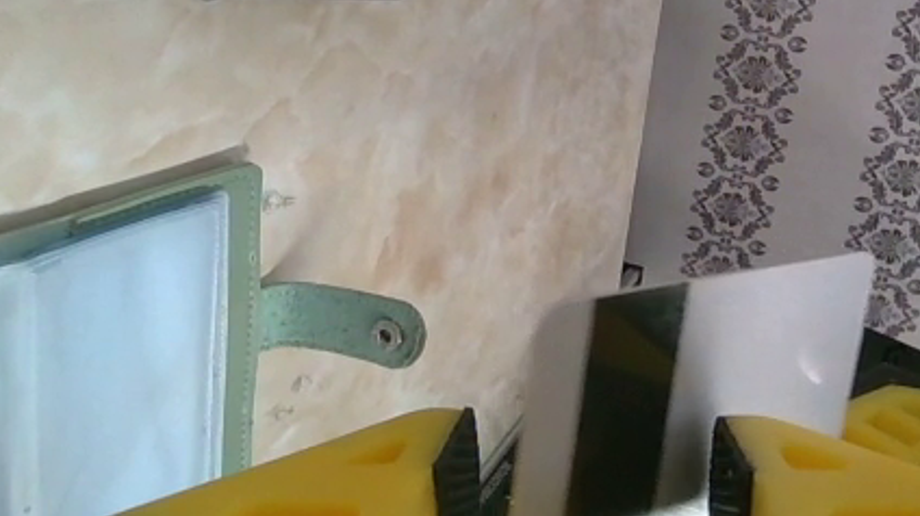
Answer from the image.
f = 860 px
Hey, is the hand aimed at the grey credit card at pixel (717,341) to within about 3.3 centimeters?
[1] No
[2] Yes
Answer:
[2]
